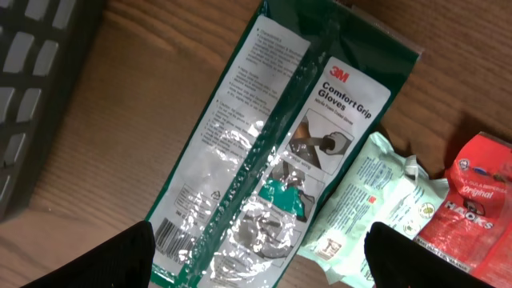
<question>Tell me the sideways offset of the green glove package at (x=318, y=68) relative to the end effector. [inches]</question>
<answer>right: 2.0 in</answer>
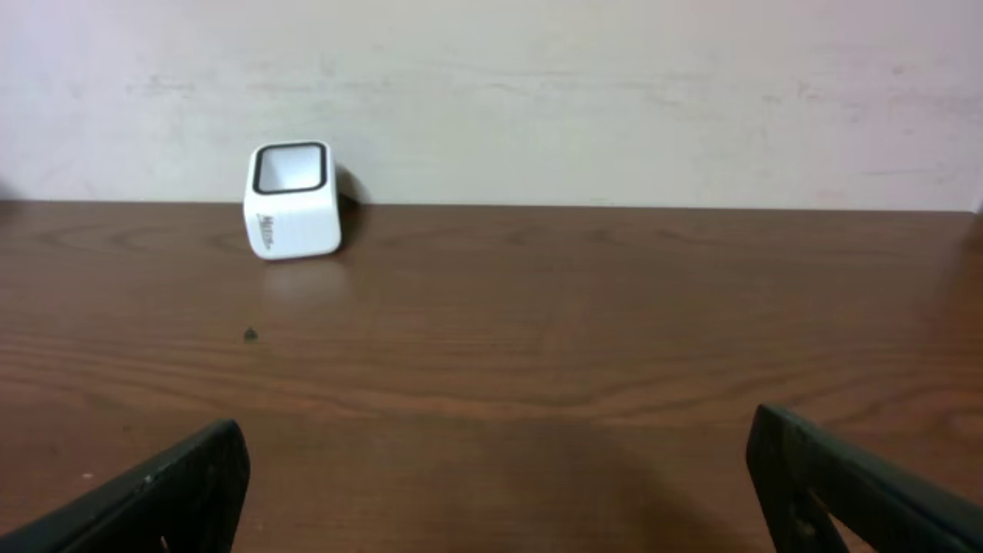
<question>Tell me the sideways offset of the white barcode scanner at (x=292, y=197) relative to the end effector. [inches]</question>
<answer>left: 7.3 in</answer>
